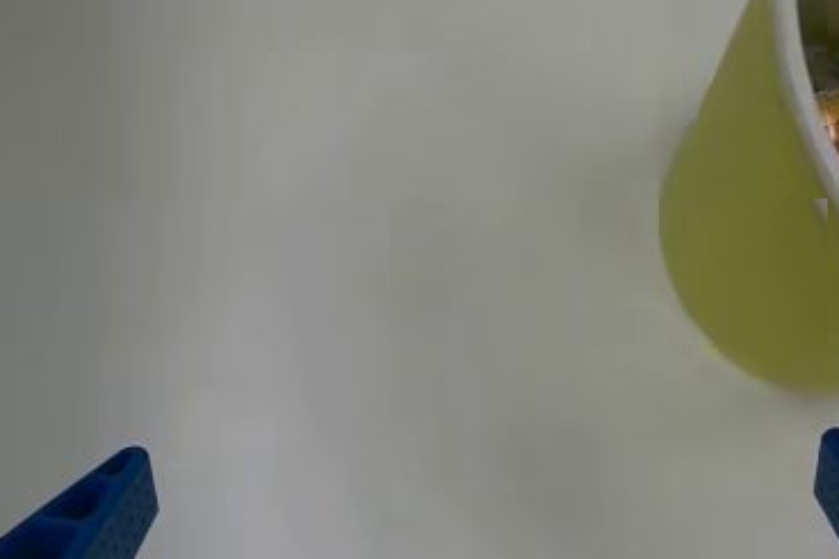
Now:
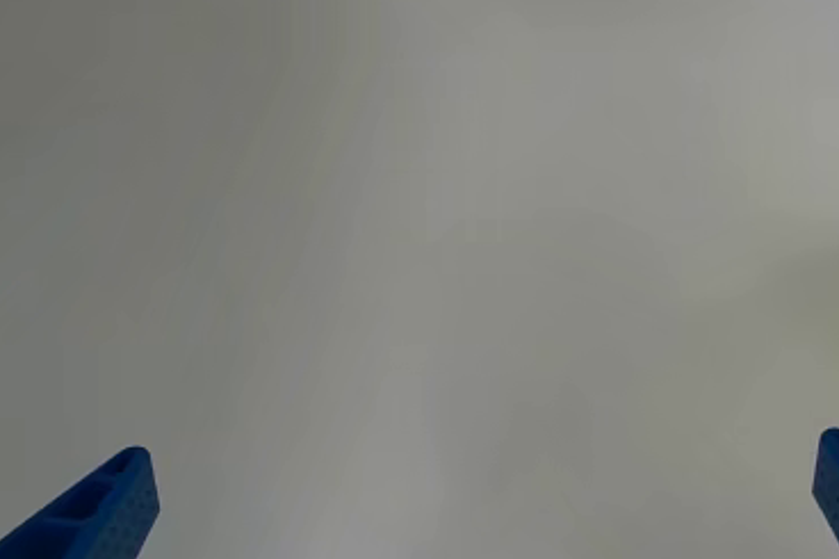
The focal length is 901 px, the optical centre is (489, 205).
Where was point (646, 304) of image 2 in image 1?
[437, 231]
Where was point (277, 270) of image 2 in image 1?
[112, 241]
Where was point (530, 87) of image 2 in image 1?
[328, 38]
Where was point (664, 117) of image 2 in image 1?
[454, 51]
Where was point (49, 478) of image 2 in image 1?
out of view
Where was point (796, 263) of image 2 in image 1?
[575, 177]
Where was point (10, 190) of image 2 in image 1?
out of view
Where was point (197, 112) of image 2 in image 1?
[25, 106]
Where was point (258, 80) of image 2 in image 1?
[78, 67]
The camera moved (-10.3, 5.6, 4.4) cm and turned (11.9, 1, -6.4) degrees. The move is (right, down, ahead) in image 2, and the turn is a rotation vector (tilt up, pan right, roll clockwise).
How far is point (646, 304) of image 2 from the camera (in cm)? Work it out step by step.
In image 1: (437, 231)
Lens distortion: small
With the camera's turn undone = (437, 231) rotated by (-11.9, -1, 6.4) degrees = (406, 415)
Shift in x = 406 - 646 = -240 px
Pixels from centre = 406 - 489 = -83 px
Depth = (focal length × move right - pixels from centre × move ahead) / shift = (901 × (-10.3) - (-83) × 4.4) / (-240) = (-9280.3 - (-365.2)) / (-240) = -8915.1 / (-240) = 37.1 cm
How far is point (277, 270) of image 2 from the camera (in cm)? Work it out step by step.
In image 1: (112, 241)
Lens distortion: small
With the camera's turn undone = (112, 241) rotated by (-11.9, -1, 6.4) degrees = (71, 388)
Shift in x = 71 - 277 = -206 px
Pixels from centre = 71 - 489 = -418 px
Depth = (focal length × move right - pixels from centre × move ahead) / shift = (901 × (-10.3) - (-418) × 4.4) / (-206) = (-9280.3 - (-1839.2)) / (-206) = -7441.1 / (-206) = 36.1 cm
